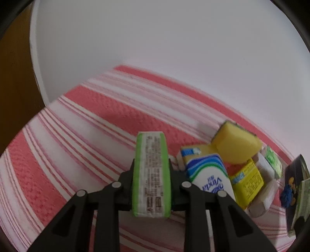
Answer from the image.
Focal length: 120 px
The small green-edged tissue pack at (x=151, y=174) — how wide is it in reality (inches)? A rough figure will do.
1
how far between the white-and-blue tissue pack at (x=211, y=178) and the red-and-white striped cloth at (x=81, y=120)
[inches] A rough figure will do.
9
